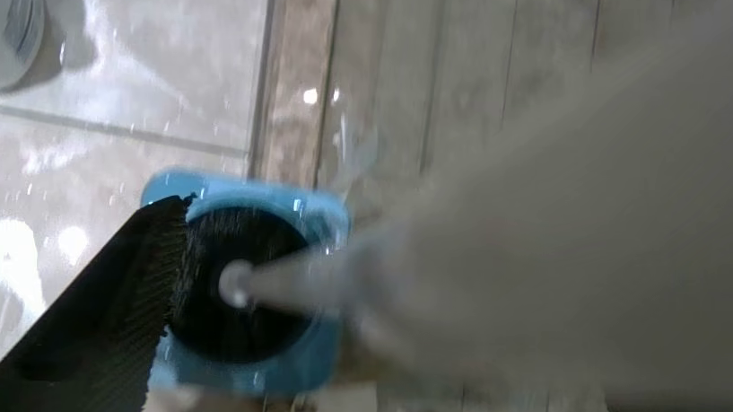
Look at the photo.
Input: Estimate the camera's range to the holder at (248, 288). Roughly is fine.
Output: about 27 cm
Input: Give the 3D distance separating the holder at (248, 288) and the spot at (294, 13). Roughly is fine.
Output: about 26 cm
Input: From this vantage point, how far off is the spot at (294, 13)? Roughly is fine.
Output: about 45 cm
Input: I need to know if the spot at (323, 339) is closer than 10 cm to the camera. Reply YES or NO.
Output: NO
